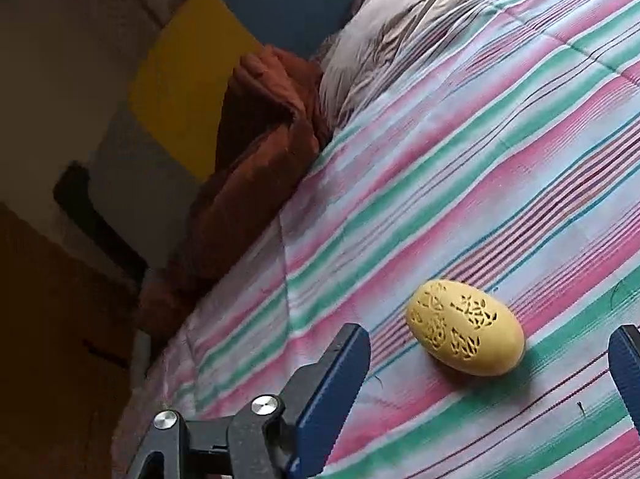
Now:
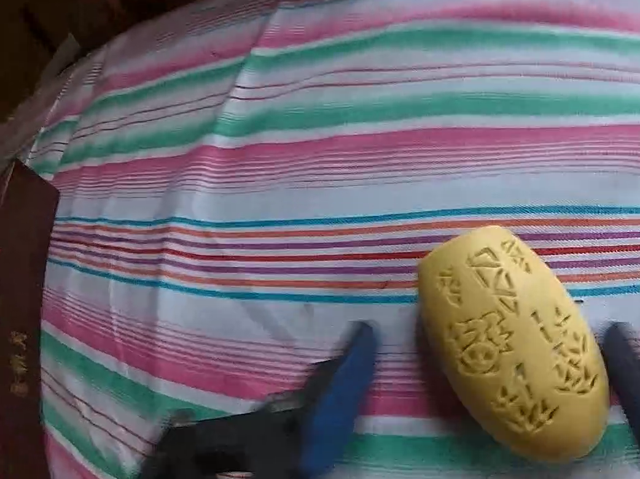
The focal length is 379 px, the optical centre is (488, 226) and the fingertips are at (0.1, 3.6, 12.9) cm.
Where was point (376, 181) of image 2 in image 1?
[383, 299]
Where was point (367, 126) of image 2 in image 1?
[368, 275]
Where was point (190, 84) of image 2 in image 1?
[264, 314]
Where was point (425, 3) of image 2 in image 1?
[359, 190]
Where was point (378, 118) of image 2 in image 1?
[371, 268]
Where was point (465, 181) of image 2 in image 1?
[421, 268]
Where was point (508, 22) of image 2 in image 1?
[404, 169]
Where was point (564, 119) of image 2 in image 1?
[452, 203]
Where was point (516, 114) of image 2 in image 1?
[430, 219]
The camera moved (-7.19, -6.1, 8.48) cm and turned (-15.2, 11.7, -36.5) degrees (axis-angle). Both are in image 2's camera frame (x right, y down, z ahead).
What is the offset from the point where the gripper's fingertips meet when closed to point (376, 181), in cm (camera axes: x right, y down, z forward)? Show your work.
Same point in image 1: (383, 299)
Lens distortion: small
Without the rotation = (383, 299) rotated by (15.2, -11.7, 36.5) degrees = (304, 96)
Parallax in y = 96 - 181 = -85 px
Pixels from centre = 96 - 226 = -130 px
Depth = (focal length · move down - pixels from centre · move ahead) / parallax = (379 · (-6.1) - (-130) · 8.48) / (-85) = (-2311.9 - (-1102.4)) / (-85) = -1209.5 / (-85) = 14.2 cm
Right of the camera ≈ -4.4 cm
Down from the camera ≈ -1.7 cm
Offset = (right, down, depth) - fingertips = (-4.4, -1.7, 14.2) - (0.1, 3.6, 12.9) = (-4.5, -5.3, 1.3) cm
Is that point where the fingertips would close? no
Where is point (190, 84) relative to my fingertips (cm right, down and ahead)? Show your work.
Same point in image 1: (264, 314)
Lens distortion: too large to triangulate
Depth ≈ 16.9 cm
Right of the camera ≈ -18.7 cm
Down from the camera ≈ -8.9 cm
Offset = (right, down, depth) - fingertips = (-18.7, -8.9, 16.9) - (0.1, 3.6, 12.9) = (-18.8, -12.5, 4.0) cm
Is that point where the fingertips would close? no
